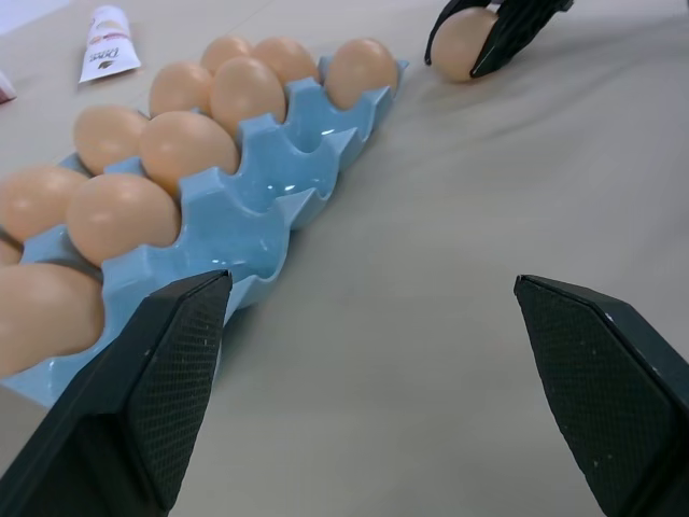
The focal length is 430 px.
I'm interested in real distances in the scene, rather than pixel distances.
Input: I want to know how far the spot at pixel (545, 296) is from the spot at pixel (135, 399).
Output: Roughly 3.1 in.
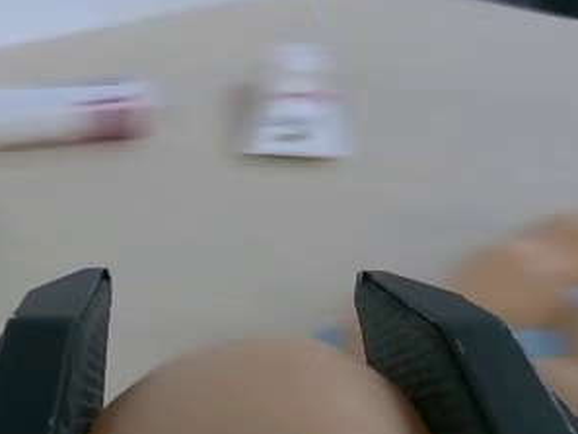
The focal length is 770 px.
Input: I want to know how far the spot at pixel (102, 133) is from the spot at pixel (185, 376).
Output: Roughly 16.6 in.
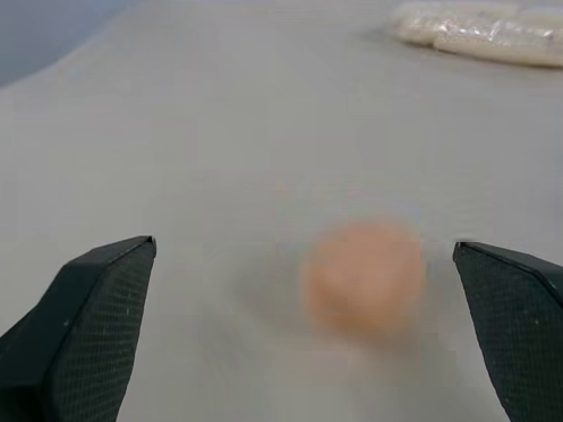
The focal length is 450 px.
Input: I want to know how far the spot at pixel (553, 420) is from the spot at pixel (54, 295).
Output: Roughly 3.1 in.
